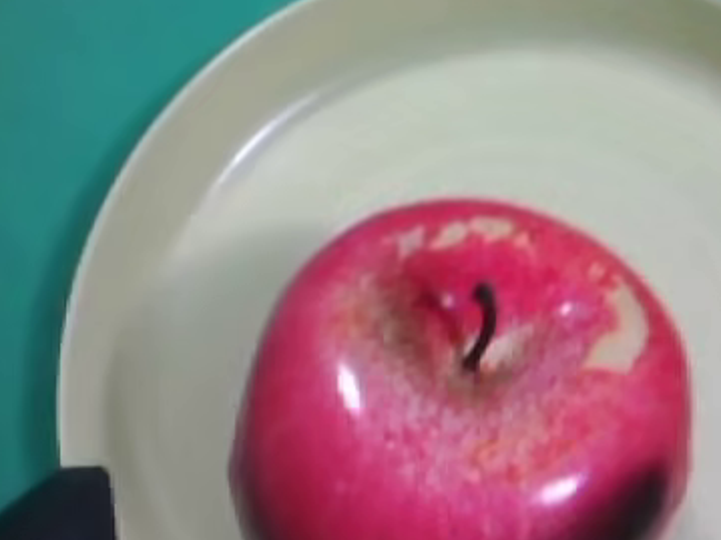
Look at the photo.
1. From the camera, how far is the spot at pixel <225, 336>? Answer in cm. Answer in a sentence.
The camera is separated from the spot at pixel <225, 336> by 23.4 centimetres.
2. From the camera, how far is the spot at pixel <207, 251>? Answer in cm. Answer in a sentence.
The camera is separated from the spot at pixel <207, 251> by 23.7 centimetres.
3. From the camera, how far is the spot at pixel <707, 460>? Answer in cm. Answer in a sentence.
The camera is separated from the spot at pixel <707, 460> by 22.6 centimetres.
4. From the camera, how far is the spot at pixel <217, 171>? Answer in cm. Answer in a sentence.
The camera is separated from the spot at pixel <217, 171> by 23.8 centimetres.
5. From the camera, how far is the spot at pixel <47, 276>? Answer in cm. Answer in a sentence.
The camera is separated from the spot at pixel <47, 276> by 24.5 centimetres.
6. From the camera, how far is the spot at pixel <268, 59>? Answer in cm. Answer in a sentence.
The camera is separated from the spot at pixel <268, 59> by 23.9 centimetres.
